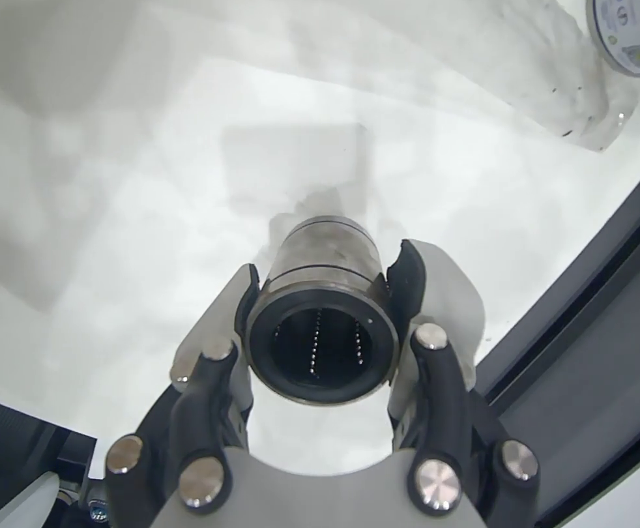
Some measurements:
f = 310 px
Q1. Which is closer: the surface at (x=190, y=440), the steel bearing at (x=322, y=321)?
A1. the surface at (x=190, y=440)

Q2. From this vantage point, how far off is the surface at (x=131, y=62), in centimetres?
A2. about 12.9 cm

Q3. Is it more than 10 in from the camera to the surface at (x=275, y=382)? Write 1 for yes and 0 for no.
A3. 0

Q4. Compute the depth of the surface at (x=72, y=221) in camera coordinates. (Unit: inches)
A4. about 6.3 in

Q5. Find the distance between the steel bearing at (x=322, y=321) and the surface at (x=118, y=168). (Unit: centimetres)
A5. about 12.1 cm

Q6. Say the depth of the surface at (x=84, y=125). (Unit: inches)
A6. about 5.5 in

